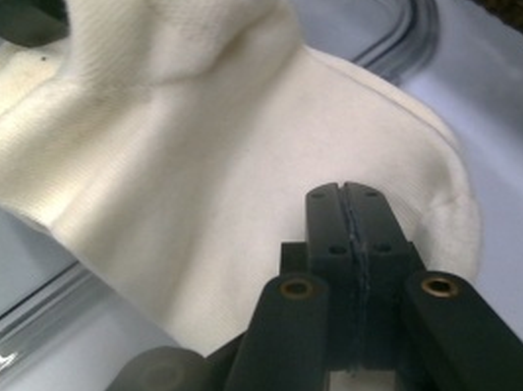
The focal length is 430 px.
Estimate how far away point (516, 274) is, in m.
0.109
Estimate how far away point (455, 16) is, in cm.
14.6
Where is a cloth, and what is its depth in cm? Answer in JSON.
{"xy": [152, 132], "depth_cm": 8.2}
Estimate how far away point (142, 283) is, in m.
0.086
